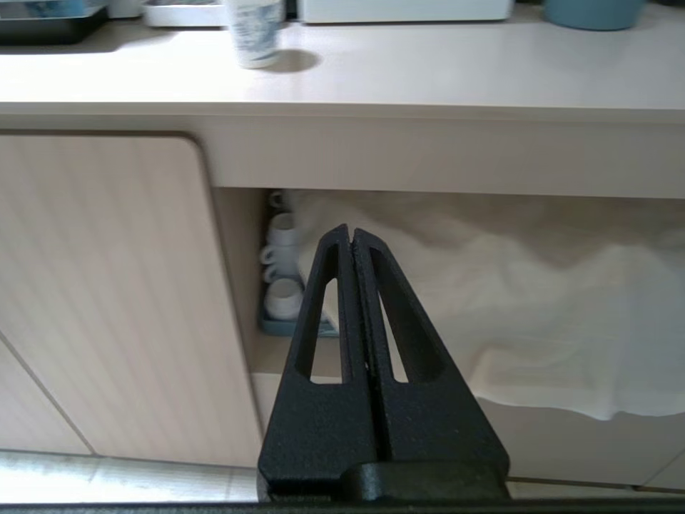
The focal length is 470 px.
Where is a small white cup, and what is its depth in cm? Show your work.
Pixel: (283, 300)
Endpoints: (278, 319), (288, 279)
Span in the image = sqrt((288 - 278)^2 + (319 - 279)^2) = 41 px
Real span: about 7.3 cm
Distance = focal length * real span / span in the image = 470 * 7.3 / 41 = 83.7 cm
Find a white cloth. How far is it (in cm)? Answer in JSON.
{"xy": [575, 288], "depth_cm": 71.0}
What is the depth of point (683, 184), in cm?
48.3
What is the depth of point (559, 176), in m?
0.49
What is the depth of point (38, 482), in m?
1.06
